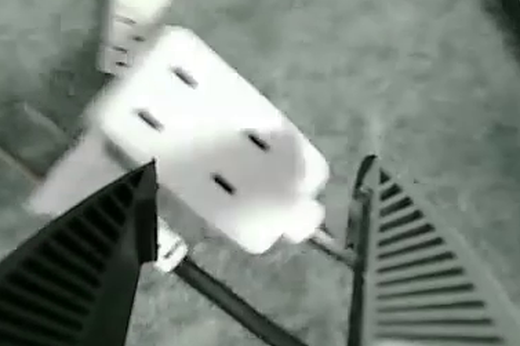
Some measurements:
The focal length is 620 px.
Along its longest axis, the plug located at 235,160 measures 56 millimeters.
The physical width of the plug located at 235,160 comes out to 32 millimeters.
